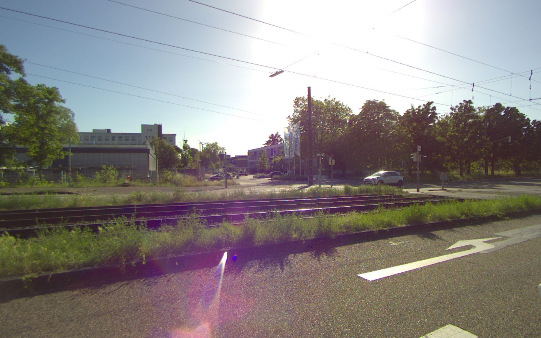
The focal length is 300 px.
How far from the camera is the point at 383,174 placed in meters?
28.5

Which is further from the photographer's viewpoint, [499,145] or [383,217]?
[499,145]

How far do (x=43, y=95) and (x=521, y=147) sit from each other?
81674 millimetres

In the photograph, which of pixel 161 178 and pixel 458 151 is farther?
pixel 458 151

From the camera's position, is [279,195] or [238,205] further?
[279,195]

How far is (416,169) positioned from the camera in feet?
191

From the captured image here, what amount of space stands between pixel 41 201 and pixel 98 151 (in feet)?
118

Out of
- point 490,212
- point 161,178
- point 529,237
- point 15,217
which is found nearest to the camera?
point 529,237

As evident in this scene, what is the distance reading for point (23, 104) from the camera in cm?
2100

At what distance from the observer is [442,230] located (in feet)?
24.1

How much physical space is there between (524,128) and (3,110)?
85860mm

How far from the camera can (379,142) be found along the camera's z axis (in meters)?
44.1

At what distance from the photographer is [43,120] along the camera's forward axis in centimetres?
2276

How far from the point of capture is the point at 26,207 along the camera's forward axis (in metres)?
9.40

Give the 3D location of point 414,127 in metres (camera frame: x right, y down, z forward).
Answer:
(21.40, -5.87, 44.45)

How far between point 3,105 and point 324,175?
149 feet

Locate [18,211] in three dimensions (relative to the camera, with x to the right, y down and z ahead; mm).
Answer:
(-7465, 1196, 8665)

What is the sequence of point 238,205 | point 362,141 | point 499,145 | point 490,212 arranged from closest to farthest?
point 490,212 < point 238,205 < point 362,141 < point 499,145

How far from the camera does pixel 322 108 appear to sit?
6308 centimetres

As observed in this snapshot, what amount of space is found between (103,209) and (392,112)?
48.5m

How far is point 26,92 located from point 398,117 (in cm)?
4688

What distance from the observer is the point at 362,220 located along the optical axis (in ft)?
22.3

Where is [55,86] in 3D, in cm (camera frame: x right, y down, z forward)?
(-1780, -661, 2423)
